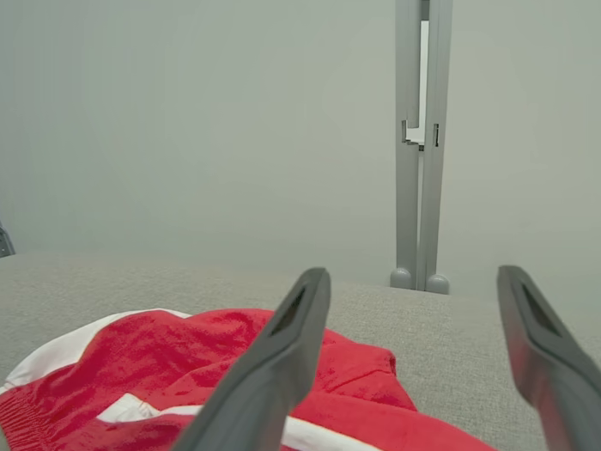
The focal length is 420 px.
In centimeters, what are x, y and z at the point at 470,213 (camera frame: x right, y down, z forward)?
(27.9, -2.1, 66.2)

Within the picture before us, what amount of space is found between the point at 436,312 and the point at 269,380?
349mm

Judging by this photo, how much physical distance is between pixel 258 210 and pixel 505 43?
0.52 m

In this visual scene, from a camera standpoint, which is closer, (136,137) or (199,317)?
(199,317)

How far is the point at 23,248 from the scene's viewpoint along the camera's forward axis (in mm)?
1188

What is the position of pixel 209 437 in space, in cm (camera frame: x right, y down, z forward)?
(-1.4, 3.3, 6.8)

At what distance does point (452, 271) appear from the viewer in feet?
2.33

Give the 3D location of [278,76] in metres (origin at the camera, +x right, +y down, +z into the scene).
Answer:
(-0.032, -0.247, 0.737)

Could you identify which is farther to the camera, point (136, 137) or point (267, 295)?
point (136, 137)

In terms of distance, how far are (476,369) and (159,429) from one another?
0.712 ft

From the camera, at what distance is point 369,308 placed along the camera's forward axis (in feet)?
1.35

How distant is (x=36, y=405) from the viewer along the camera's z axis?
0.967 ft

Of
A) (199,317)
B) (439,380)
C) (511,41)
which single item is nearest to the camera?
(439,380)

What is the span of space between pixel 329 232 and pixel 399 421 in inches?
23.34

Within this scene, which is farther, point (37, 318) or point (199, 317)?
point (37, 318)

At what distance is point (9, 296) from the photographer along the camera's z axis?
1.670ft

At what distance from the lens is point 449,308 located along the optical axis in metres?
0.40

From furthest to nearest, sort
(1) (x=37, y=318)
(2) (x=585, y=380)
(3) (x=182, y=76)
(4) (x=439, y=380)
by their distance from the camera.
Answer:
(3) (x=182, y=76), (1) (x=37, y=318), (4) (x=439, y=380), (2) (x=585, y=380)

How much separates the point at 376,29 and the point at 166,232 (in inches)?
23.47

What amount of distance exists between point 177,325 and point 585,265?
1.988 feet

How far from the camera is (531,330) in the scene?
76 mm

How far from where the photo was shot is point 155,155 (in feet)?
2.98

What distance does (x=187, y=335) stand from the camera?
1.071 ft
